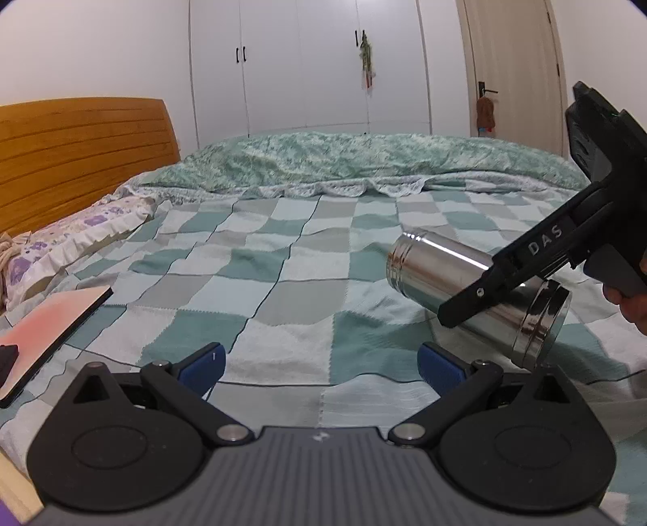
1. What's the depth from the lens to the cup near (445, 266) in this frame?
22.2cm.
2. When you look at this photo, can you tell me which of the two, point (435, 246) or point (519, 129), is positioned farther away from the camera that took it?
Point (519, 129).
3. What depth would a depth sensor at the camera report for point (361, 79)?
173.7cm.
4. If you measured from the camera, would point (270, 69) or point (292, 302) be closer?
Point (292, 302).
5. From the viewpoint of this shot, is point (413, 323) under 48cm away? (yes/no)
Yes.
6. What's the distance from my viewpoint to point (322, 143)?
103.7cm.
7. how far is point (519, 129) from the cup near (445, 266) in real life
225.7cm.
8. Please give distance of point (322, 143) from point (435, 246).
91.5cm.
